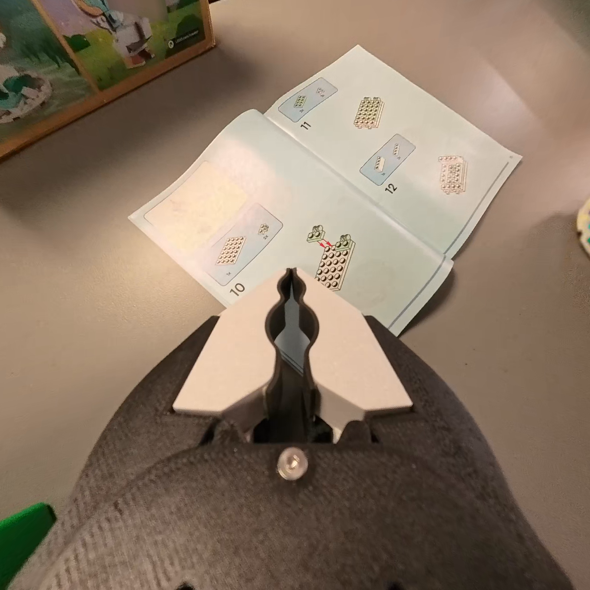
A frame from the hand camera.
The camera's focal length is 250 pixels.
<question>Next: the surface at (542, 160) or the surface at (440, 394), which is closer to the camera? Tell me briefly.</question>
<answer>Going with the surface at (440, 394).</answer>
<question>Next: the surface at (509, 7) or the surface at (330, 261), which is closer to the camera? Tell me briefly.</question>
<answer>Going with the surface at (330, 261).</answer>
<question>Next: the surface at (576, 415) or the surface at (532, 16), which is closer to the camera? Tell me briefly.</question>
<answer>Going with the surface at (576, 415).</answer>
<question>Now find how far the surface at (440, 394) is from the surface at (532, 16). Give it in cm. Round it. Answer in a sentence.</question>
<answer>It comes to 44 cm.</answer>
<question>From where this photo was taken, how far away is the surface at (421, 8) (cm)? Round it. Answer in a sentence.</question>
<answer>I'd say 25 cm.</answer>
